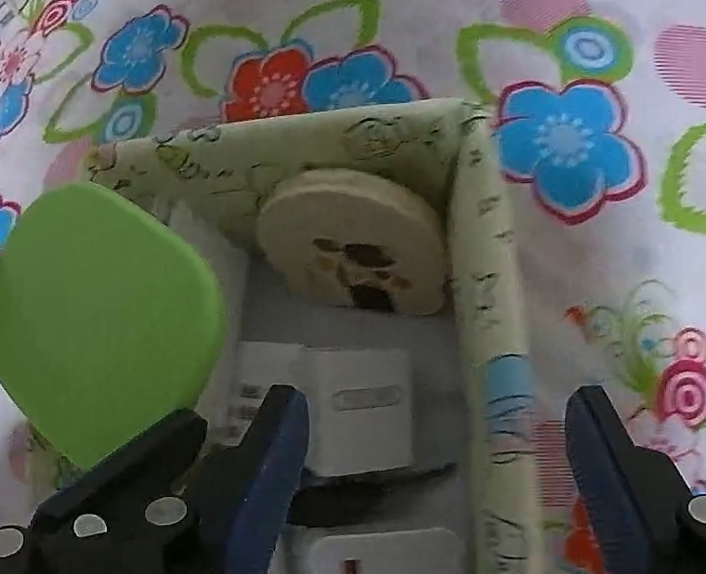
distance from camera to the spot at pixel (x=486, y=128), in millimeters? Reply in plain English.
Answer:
In camera coordinates, the spot at pixel (x=486, y=128) has a depth of 165 mm.
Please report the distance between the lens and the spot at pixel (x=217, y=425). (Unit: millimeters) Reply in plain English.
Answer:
Looking through the camera, the spot at pixel (x=217, y=425) is about 219 mm away.
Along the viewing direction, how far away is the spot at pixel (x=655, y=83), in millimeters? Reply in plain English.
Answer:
The spot at pixel (x=655, y=83) lies at roughly 265 mm from the camera.
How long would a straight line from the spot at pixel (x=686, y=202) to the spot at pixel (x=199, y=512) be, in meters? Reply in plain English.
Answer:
The Euclidean distance from the spot at pixel (x=686, y=202) to the spot at pixel (x=199, y=512) measures 0.254 m.
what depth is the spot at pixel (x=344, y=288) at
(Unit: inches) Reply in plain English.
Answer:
The z-distance from the camera to the spot at pixel (x=344, y=288) is 9.3 in.
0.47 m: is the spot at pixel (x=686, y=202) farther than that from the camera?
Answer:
No
